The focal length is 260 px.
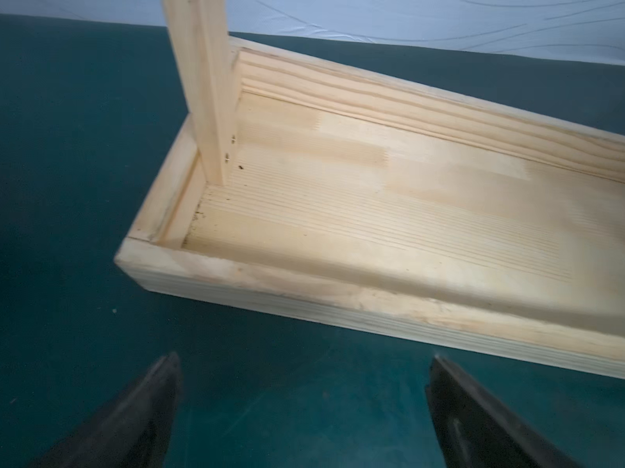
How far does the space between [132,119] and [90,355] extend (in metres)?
0.205

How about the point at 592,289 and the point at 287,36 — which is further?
the point at 287,36

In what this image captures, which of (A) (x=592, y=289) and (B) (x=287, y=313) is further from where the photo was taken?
(A) (x=592, y=289)

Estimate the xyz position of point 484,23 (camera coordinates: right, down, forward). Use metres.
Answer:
(0.279, -0.321, 0.425)

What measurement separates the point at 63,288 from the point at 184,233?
0.087 m

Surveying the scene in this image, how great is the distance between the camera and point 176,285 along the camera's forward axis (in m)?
0.166

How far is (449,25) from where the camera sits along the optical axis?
1.367 ft

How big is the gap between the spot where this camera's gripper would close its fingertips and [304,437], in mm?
105

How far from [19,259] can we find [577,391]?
435 millimetres

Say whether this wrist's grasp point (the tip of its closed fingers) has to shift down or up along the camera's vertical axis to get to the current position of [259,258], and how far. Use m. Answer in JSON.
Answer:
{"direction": "up", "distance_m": 0.029}

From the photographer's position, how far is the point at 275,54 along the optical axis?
0.261 m

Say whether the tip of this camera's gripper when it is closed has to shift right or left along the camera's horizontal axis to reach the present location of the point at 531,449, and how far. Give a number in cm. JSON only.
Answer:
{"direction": "right", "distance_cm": 5.1}

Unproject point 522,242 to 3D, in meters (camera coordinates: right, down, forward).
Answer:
(0.208, 0.008, 0.268)

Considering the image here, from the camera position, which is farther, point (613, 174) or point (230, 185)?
point (613, 174)

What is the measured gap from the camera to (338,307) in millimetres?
159

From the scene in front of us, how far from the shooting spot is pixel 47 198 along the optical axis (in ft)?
0.679

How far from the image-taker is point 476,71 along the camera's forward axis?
415 mm

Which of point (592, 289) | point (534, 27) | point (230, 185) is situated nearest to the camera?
point (230, 185)

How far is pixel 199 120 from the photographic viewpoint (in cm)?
17.5

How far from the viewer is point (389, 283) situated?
223 mm

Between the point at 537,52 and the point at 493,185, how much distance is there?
0.385 metres

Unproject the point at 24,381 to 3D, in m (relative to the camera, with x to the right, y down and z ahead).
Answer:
(-0.175, 0.084, 0.157)

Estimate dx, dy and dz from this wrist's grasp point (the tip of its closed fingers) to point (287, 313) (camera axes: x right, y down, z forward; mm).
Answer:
(-16, 6, 94)

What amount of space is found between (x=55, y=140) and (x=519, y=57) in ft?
2.223

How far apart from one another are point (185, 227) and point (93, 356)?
9.7cm

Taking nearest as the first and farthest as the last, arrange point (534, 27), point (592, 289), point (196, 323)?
1. point (196, 323)
2. point (592, 289)
3. point (534, 27)

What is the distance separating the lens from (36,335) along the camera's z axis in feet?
0.551
